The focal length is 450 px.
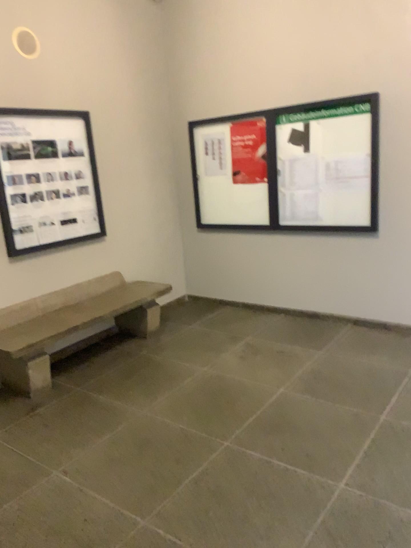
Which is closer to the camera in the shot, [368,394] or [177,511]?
[177,511]

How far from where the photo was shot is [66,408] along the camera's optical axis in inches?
124

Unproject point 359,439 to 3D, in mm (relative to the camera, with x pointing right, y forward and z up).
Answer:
(875, 2557, -964)

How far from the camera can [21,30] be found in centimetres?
353

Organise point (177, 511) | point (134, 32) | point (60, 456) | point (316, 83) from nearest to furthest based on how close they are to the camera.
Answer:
1. point (177, 511)
2. point (60, 456)
3. point (316, 83)
4. point (134, 32)

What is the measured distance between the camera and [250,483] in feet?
7.48

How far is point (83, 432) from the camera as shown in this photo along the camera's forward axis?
284 centimetres

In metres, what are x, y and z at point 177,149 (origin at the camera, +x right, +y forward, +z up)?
(-0.29, 4.97, 1.29)

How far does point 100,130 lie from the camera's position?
423 cm

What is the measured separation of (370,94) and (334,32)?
0.62 meters

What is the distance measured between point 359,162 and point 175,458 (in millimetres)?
2785

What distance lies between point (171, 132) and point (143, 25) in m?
1.06

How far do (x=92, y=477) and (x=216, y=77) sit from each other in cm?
372

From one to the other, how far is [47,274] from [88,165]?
106cm

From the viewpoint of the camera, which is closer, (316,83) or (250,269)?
(316,83)

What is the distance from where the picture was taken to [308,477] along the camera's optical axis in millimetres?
2291

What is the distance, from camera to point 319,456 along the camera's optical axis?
244 cm

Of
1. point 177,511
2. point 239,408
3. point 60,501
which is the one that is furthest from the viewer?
point 239,408

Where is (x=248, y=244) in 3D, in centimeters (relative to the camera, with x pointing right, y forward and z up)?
(46, 472, 25)

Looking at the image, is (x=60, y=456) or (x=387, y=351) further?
(x=387, y=351)

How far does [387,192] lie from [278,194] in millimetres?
1006

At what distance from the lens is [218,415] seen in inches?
115

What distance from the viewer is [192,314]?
4.84 m
